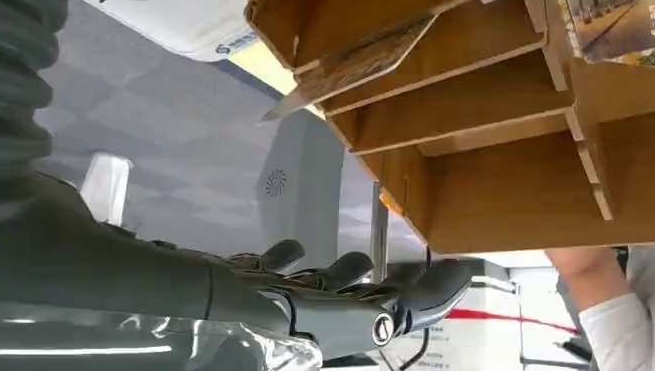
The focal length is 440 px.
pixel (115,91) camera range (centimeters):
194
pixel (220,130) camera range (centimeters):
232
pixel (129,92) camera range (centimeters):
193
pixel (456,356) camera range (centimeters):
500
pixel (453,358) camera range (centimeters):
501
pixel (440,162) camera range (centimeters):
27
